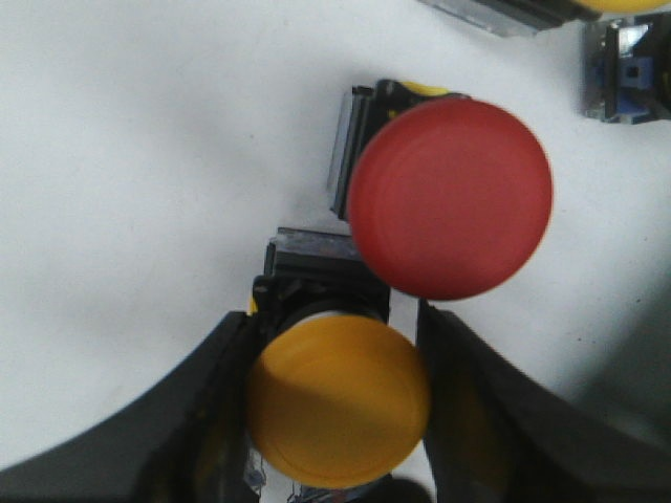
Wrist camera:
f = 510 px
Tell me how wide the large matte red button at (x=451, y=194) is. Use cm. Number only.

3.7

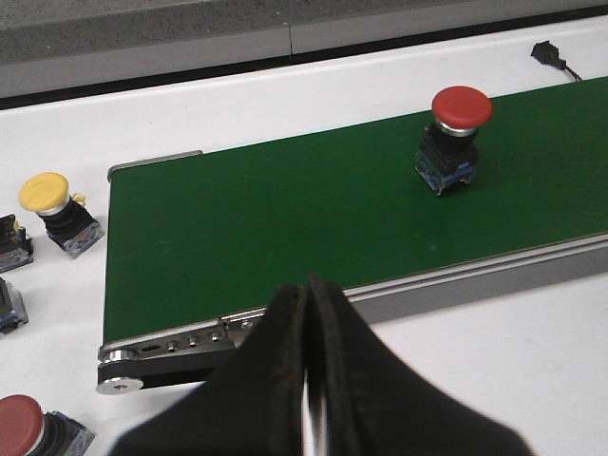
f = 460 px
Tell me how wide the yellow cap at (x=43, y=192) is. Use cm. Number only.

3.6

